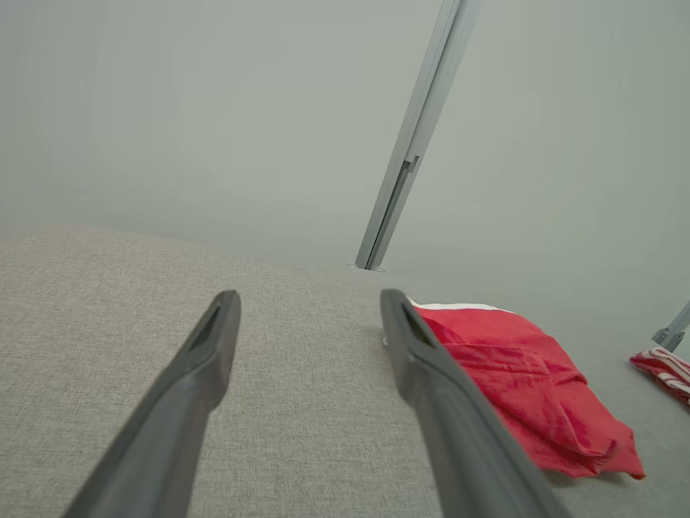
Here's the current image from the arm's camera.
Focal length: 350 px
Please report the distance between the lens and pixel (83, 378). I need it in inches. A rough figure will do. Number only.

8

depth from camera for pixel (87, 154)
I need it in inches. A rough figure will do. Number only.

25

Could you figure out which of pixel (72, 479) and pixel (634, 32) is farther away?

pixel (634, 32)

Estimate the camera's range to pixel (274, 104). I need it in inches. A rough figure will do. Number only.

26

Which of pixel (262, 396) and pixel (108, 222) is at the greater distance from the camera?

pixel (108, 222)

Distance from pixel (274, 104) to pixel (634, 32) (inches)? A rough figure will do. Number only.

29

